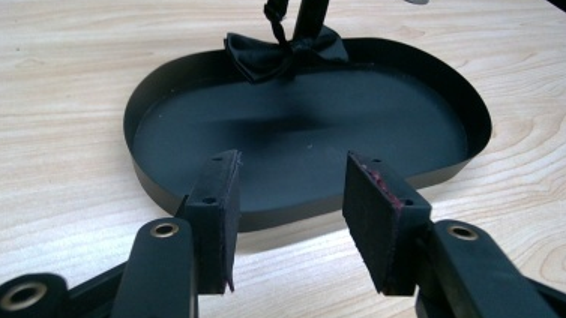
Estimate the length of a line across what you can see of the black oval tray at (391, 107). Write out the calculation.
Physical size ~ 29.3 cm
Opposite edges: (131, 150), (488, 117)
Apparent size = sqrt((488 - 131)**2 + (150 - 117)**2) = 359 px
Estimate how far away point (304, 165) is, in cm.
24.9
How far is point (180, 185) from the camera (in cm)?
22.5
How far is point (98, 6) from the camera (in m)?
0.341
